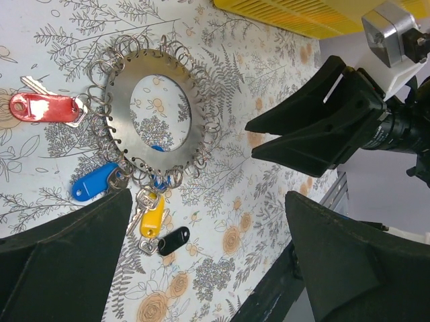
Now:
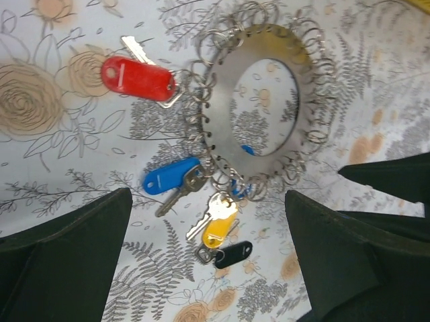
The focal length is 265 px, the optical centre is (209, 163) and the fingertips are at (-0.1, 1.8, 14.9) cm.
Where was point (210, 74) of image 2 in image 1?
[105, 94]
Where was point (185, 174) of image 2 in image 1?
[108, 177]
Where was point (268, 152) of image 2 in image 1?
[176, 147]
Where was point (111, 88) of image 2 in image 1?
[21, 119]
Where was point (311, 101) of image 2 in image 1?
[199, 101]
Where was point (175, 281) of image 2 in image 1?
[127, 277]
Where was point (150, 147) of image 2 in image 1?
[71, 162]
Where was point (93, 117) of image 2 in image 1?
[11, 145]
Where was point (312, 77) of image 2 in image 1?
[193, 83]
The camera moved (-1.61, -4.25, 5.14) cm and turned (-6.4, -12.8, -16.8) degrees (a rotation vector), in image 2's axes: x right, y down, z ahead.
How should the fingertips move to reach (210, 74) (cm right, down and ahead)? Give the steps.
Match in image 1: (105, 94)
Lens distortion: small
Corrected for the turn = (105, 94) rotated by (6.4, 12.8, 16.8) degrees = (193, 47)
Shift in y = 47 - 74 = -27 px
Pixels from centre = 47 - 163 = -116 px
Depth = (focal length * move down - pixels from centre * move ahead) / shift = (265 * (-4.25) - (-116) * 5.14) / (-27) = (-1126.25 - (-596.24)) / (-27) = -530.01 / (-27) = 19.6 cm
Right of the camera = (x - centre x) * depth / focal length = (210 - 209) * 19.6 / 265 = 0.1 cm
Down from the camera = (y - centre y) * depth / focal length = (74 - 163) * 19.6 / 265 = -6.6 cm
From the fingertips = (right, down, depth) - fingertips = (0.1, -6.6, 19.6) - (-0.1, 1.8, 14.9) = (0.2, -8.4, 4.7) cm
Between the fingers? no
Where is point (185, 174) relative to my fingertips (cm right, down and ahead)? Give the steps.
Match in image 1: (108, 177)
Lens distortion: small
Corrected for the turn = (108, 177) rotated by (6.4, 12.8, 16.8) degrees = (175, 128)
Shift in y = 128 - 174 = -46 px
Pixels from centre = 128 - 163 = -35 px
Depth = (focal length * move down - pixels from centre * move ahead) / shift = (265 * (-4.25) - (-35) * 5.14) / (-46) = (-1126.25 - (-179.9)) / (-46) = -946.35 / (-46) = 20.6 cm
Right of the camera = (x - centre x) * depth / focal length = (185 - 209) * 20.6 / 265 = -1.9 cm
Down from the camera = (y - centre y) * depth / focal length = (174 - 163) * 20.6 / 265 = 0.9 cm
From the fingertips = (right, down, depth) - fingertips = (-1.9, 0.9, 20.6) - (-0.1, 1.8, 14.9) = (-1.8, -0.9, 5.7) cm
Between the fingers? no
